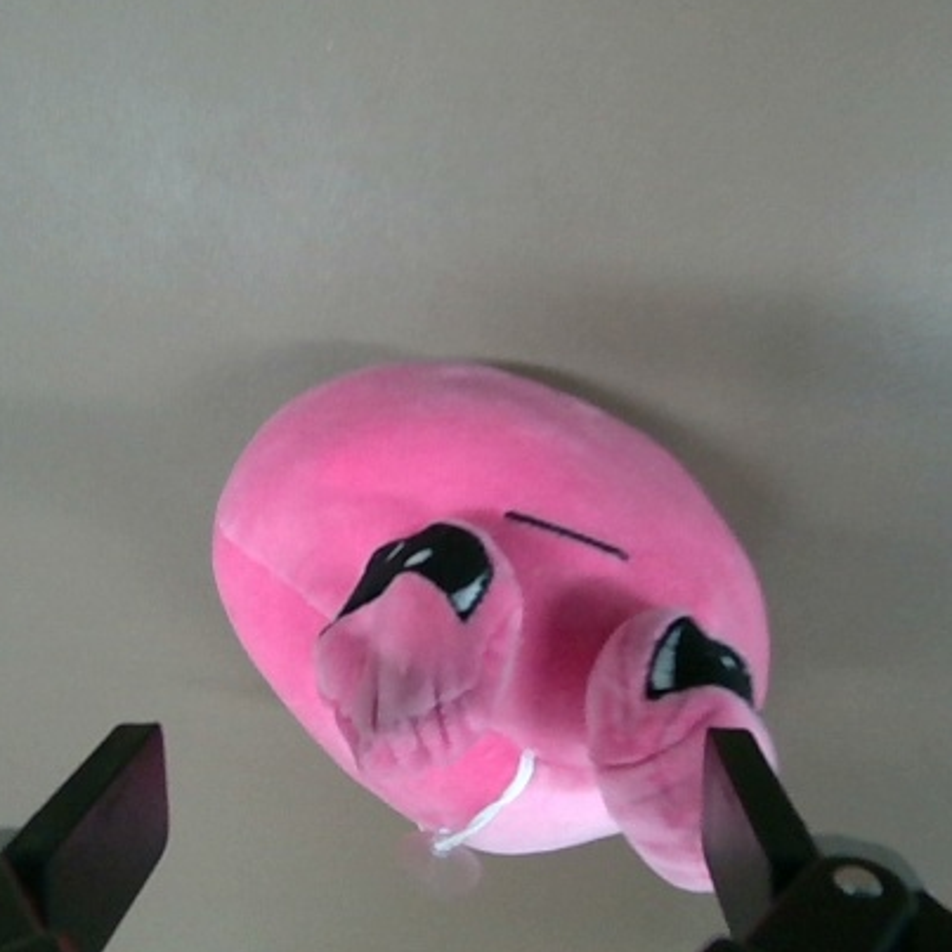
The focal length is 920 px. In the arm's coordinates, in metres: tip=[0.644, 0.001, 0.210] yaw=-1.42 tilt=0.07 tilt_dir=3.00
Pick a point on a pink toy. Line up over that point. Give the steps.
Pink toy: at (492, 596)
Spot straight below the gripper: (442, 728)
Error right in the image ≈ 0.010 m
Error up in the image ≈ 0.021 m
Image right, in the arm's axes = (cos(yaw), sin(yaw)) = (cos(-1.42), sin(-1.42)) = (0.150, -0.989)
Image up, in the arm's axes = (-sin(yaw), cos(yaw)) = (0.989, 0.150)
Move = error right × image right + error up × image up = 0.010 × (0.150, -0.989) + 0.021 × (0.989, 0.150) = (0.022, -0.007) m
Goal = tip + move = (0.644, 0.001) + (0.022, -0.007) = (0.666, -0.006) m
Length of the move = √(0.022² + (-0.007)²) = 0.023 m
Lined up already (within 0.02 m)? 0.023 ≥ 0.02, so no
